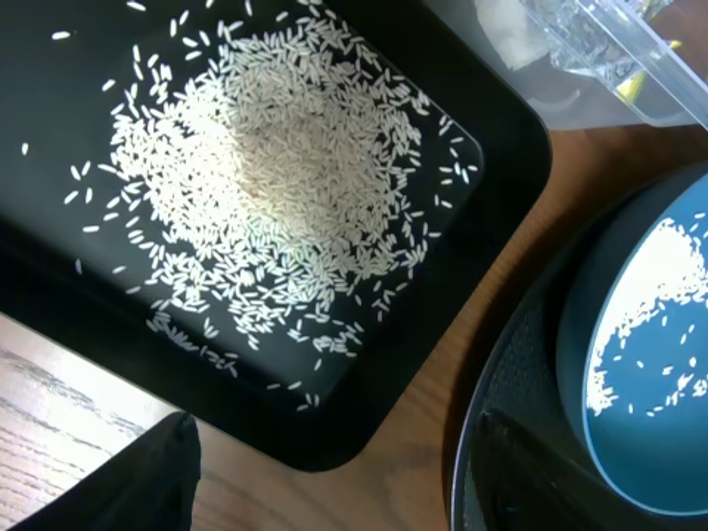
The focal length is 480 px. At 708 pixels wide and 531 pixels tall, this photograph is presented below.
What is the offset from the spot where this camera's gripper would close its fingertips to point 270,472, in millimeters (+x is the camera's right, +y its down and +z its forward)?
(-40, 76, 155)

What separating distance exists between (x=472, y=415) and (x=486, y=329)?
0.048 meters

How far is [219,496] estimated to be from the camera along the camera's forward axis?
245 mm

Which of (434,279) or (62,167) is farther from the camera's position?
(434,279)

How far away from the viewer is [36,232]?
202 millimetres

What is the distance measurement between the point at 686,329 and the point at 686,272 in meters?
0.038

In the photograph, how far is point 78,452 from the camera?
0.222m

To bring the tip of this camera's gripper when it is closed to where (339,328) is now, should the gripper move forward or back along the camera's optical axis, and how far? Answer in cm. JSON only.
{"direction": "forward", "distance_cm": 15.2}

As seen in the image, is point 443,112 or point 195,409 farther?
point 443,112

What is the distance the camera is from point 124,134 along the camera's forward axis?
0.675 ft

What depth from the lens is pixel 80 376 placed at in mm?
216

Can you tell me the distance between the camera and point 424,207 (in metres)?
0.250

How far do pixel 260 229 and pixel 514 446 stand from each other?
173 millimetres

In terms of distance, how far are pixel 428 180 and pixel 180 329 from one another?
0.144 meters

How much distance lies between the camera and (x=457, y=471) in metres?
0.271

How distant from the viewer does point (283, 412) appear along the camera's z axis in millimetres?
245

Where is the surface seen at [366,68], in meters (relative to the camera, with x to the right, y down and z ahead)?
(0.006, -0.095, 0.231)

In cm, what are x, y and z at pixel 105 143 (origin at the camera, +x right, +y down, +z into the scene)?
(-10.8, -5.3, 20.4)

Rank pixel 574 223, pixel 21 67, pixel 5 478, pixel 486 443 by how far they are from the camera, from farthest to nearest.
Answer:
pixel 574 223, pixel 5 478, pixel 21 67, pixel 486 443

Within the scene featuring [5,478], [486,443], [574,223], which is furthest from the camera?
[574,223]

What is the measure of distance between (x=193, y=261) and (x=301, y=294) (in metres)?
0.054

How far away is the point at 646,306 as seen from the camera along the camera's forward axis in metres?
0.284

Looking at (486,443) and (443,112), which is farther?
(443,112)

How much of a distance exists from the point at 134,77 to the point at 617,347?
0.293 m

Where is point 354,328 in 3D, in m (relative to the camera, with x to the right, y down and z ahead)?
(0.000, 0.033, 0.250)

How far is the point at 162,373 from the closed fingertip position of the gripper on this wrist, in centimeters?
13.8

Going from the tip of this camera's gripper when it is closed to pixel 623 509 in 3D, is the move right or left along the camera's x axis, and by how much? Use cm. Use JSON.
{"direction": "right", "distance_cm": 3.7}
